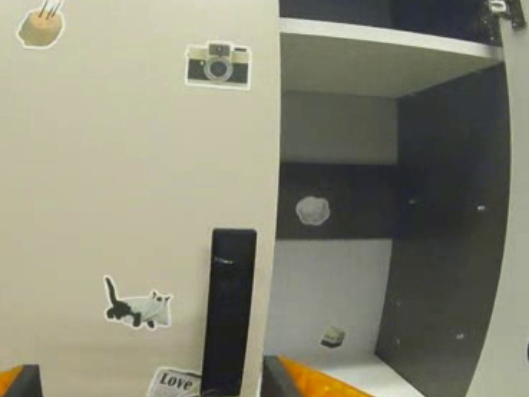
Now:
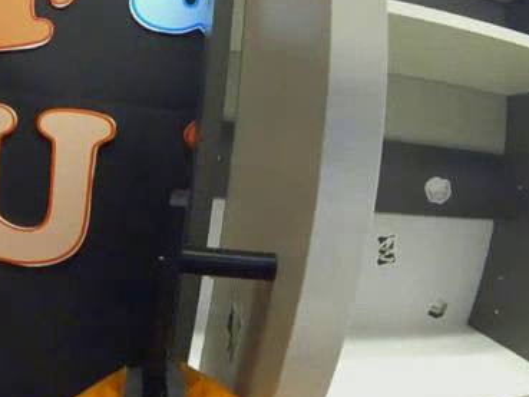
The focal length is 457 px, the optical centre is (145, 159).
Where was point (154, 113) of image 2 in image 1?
hidden
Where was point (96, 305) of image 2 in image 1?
out of view
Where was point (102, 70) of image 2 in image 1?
out of view
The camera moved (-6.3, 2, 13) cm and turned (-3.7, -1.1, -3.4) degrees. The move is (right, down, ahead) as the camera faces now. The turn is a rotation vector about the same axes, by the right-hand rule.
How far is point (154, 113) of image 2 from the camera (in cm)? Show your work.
In image 1: hidden, so can't triangulate
Depth ≈ 34.2 cm
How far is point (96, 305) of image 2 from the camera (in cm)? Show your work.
In image 1: out of view, so can't triangulate
Depth ≈ 35.4 cm
